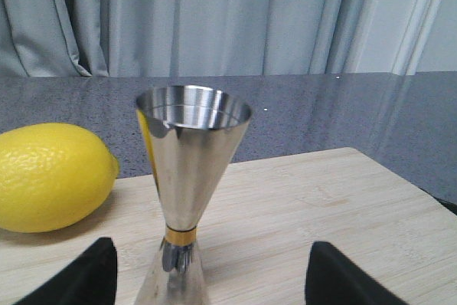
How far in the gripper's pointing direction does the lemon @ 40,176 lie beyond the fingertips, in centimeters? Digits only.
9.7

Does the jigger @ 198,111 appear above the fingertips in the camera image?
yes

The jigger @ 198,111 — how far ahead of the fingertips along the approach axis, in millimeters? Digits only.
62

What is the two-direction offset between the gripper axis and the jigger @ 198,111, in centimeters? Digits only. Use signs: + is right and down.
[-0.6, -3.3]

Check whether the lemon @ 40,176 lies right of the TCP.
no

